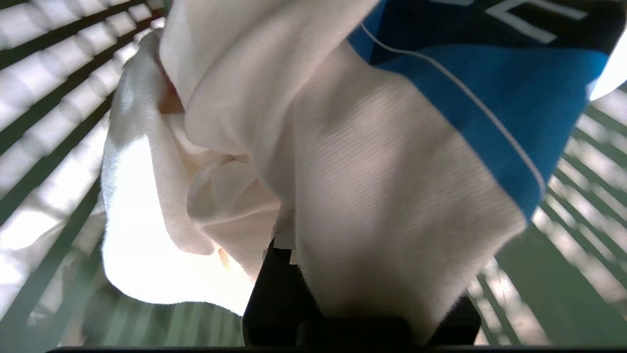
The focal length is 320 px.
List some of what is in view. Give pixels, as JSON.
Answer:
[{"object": "blue band", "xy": [490, 98]}]

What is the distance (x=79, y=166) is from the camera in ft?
1.205

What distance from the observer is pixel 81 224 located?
418mm
